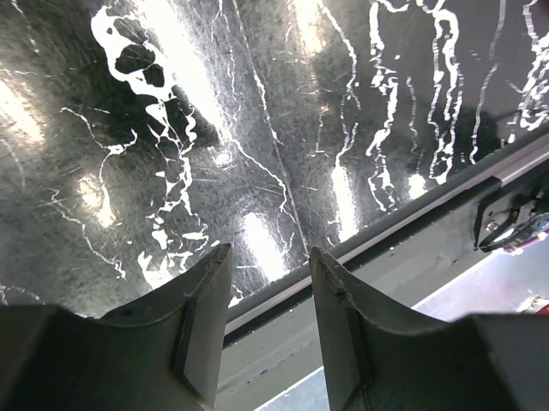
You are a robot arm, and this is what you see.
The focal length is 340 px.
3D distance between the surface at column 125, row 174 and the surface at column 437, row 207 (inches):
11
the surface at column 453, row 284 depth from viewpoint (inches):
16
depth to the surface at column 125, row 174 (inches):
7
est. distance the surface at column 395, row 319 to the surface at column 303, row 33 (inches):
6
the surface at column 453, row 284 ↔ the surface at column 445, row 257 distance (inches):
3
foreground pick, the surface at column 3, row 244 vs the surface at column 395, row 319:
surface at column 395, row 319
